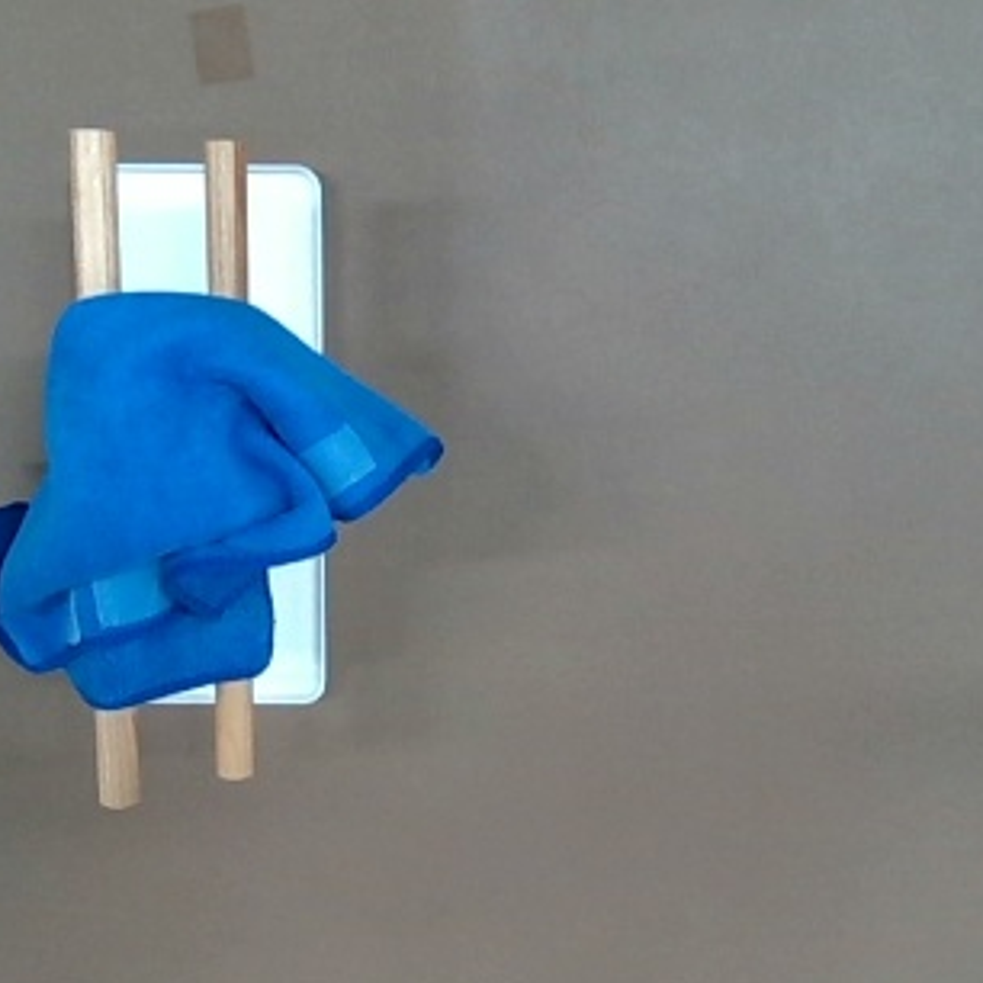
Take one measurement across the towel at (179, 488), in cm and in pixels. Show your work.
True size ≈ 15.5 cm
Edge pixels: (52, 670), (290, 331)
Size in pixels = sqrt((290 - 52)^2 + (670 - 331)^2) = 414 px
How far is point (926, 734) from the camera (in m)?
0.613
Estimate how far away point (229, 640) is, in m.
0.465
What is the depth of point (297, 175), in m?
0.535
